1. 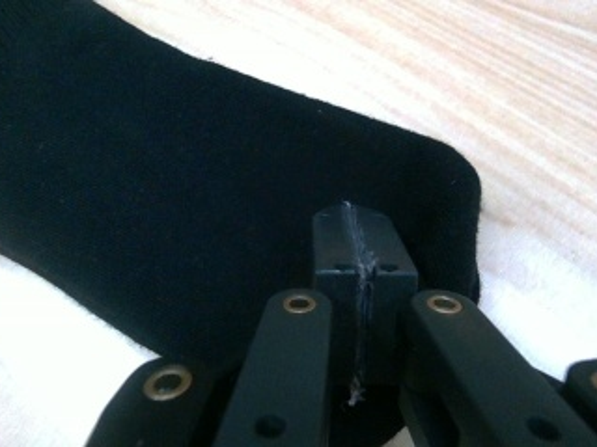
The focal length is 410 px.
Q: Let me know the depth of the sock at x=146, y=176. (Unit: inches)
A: 4.1
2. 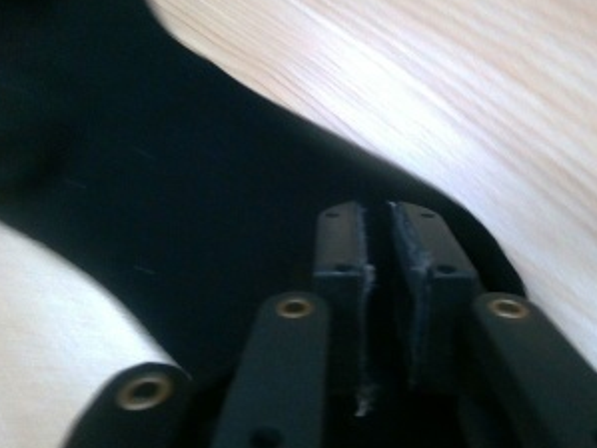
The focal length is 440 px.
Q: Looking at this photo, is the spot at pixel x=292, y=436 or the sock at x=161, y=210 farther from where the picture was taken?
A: sock at x=161, y=210
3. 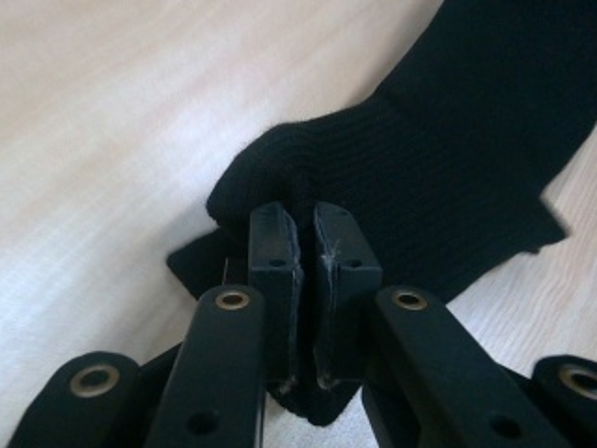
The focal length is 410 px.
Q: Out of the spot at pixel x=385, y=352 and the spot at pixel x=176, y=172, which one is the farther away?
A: spot at pixel x=176, y=172
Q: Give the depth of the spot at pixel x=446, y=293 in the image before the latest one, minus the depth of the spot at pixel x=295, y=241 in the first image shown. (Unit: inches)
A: -1.2
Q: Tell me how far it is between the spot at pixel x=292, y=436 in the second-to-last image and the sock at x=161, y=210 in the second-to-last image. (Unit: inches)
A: 3.1
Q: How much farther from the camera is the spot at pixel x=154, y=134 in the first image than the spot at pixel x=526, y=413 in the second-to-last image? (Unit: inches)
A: 2.6
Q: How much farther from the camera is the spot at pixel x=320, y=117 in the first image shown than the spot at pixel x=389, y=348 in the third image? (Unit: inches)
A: 1.7
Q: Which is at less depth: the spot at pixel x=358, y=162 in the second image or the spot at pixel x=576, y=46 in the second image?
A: spot at pixel x=358, y=162 in the second image
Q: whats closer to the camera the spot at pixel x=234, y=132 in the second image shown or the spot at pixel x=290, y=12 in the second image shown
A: spot at pixel x=234, y=132 in the second image shown
